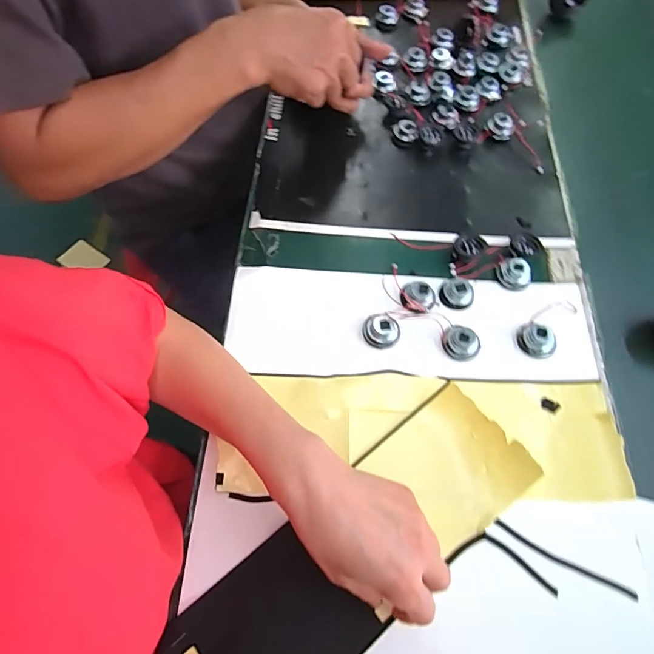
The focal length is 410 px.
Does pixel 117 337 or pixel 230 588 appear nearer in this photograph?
pixel 117 337

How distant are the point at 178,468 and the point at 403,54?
0.625 m

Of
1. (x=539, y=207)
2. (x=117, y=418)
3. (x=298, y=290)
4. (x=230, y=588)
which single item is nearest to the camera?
(x=117, y=418)

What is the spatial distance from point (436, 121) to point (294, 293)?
0.318 meters

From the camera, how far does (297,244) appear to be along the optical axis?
467 millimetres

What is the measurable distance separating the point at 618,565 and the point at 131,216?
696mm

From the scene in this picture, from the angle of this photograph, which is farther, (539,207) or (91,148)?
(539,207)

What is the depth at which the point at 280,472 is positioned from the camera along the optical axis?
0.899ft

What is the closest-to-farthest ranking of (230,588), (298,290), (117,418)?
(117,418)
(230,588)
(298,290)

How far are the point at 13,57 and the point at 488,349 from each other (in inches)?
19.48

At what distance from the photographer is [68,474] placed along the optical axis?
21.9 cm

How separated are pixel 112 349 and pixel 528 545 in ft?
1.184

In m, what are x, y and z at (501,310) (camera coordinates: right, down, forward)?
(0.188, -0.017, 0.443)

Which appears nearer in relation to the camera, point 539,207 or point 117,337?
point 117,337

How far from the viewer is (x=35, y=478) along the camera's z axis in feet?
0.640

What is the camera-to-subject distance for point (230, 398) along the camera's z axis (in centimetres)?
31.3

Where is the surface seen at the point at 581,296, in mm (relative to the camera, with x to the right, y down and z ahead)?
(278, -33, 450)

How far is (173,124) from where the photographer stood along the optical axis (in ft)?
1.342

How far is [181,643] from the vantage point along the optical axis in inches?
12.15

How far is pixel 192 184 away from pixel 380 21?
0.398 meters

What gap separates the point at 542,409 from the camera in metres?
0.395

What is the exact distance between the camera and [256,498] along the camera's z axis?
1.160ft

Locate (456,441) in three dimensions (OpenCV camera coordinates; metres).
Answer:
(0.117, 0.104, 0.371)
